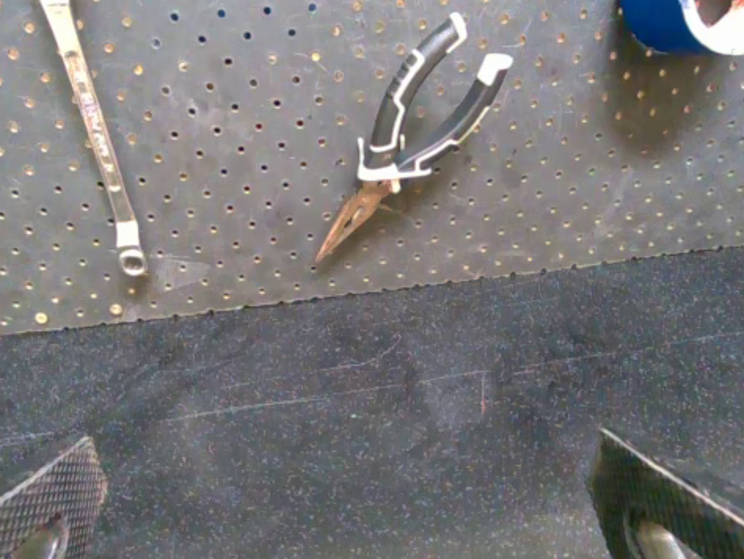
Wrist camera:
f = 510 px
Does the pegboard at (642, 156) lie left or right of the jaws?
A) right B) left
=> A
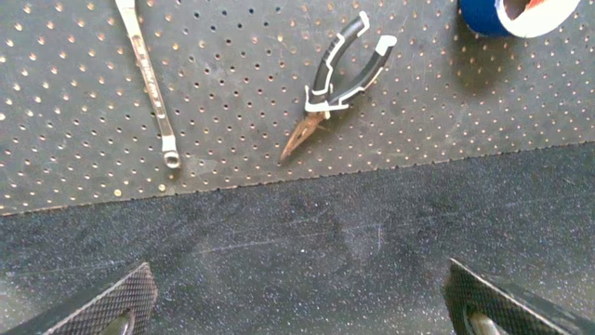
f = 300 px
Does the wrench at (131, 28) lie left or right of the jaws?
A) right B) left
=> B
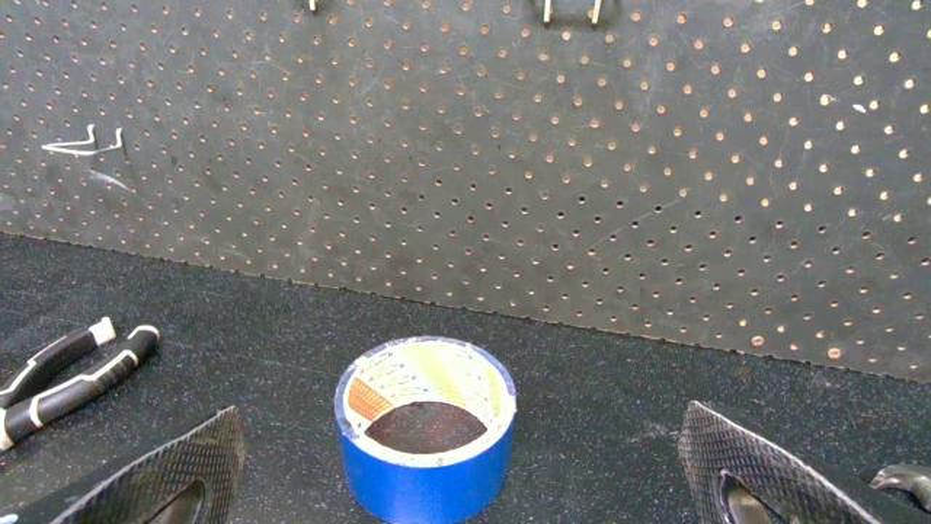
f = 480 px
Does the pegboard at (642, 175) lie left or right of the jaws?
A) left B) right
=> B
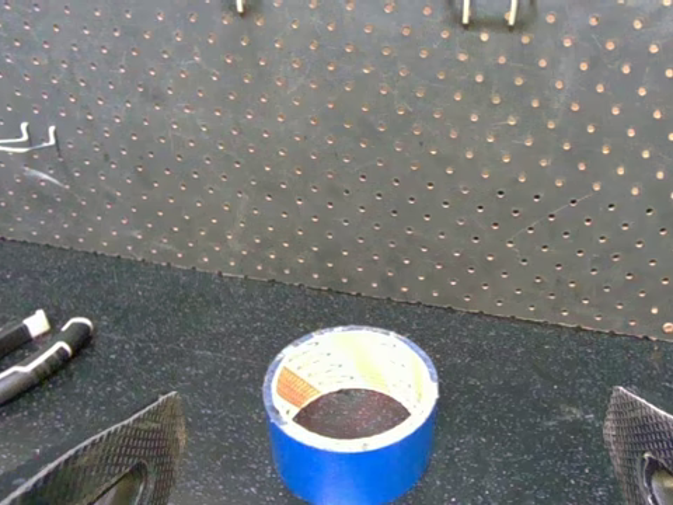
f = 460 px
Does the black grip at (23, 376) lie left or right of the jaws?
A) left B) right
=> A
